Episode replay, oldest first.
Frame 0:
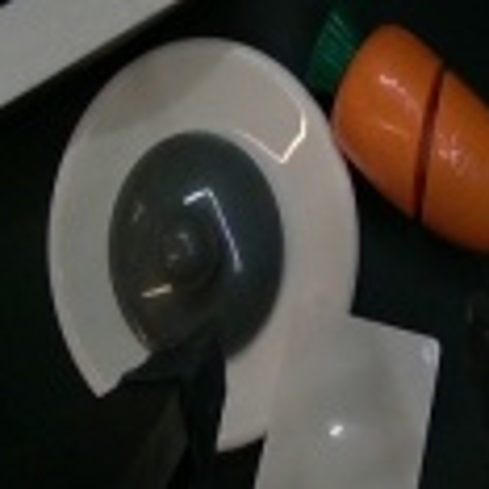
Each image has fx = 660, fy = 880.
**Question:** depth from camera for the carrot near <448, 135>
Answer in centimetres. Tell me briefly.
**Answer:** Somewhere near 19 centimeters.

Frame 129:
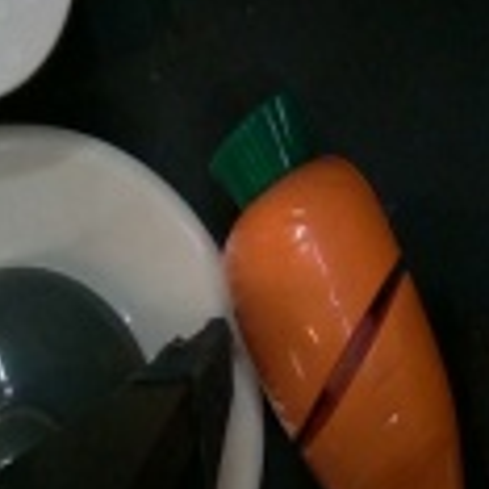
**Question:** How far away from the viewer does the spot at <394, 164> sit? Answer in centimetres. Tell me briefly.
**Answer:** Somewhere near 14 centimeters.

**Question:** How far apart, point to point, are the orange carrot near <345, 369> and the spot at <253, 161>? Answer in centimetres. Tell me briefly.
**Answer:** Estimated: 3 centimeters.

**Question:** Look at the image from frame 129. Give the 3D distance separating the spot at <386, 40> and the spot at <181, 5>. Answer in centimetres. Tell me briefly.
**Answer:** Just about 4 centimeters.

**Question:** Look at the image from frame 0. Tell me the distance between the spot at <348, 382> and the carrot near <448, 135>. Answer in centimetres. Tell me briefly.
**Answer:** Estimated: 7 centimeters.

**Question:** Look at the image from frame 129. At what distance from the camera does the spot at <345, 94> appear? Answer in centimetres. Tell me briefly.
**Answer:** Close to 14 centimeters.

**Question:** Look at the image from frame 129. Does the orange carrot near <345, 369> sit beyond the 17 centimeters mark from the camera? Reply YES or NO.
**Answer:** NO

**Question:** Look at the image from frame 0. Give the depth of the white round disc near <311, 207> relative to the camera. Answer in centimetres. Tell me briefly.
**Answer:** Around 21 centimeters.

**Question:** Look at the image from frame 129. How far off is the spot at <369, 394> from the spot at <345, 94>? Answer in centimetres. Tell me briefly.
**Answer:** About 5 centimeters apart.

